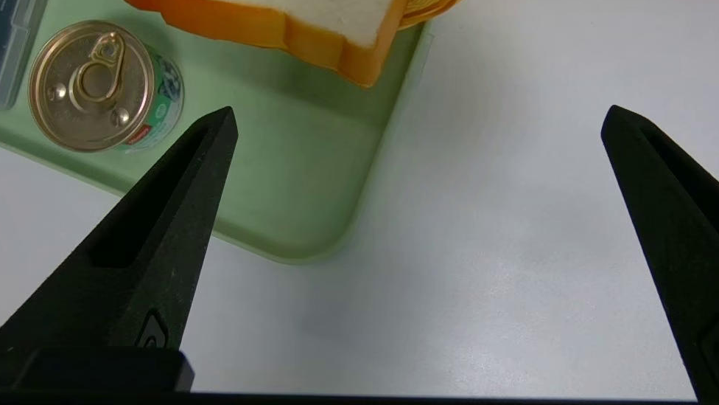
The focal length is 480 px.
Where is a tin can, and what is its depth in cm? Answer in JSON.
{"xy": [105, 86], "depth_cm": 23.6}
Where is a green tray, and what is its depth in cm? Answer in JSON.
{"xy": [311, 119], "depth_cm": 26.0}
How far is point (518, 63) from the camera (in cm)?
25.4
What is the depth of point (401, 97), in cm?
25.7
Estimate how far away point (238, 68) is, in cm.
26.6
